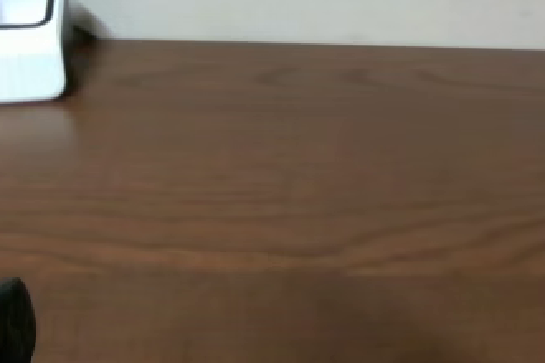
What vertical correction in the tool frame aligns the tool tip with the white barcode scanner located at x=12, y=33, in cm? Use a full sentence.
The TCP, moving up or down in the gripper frame to center on the white barcode scanner located at x=12, y=33, needs to go 4.7 centimeters down.
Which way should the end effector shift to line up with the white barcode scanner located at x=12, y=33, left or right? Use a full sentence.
To line up with the white barcode scanner located at x=12, y=33, the gripper must shift left.
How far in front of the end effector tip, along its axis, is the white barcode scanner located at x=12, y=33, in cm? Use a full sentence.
Moving straight along its axis, the tool tip reaches the level of the white barcode scanner located at x=12, y=33 after 36.8 centimeters.
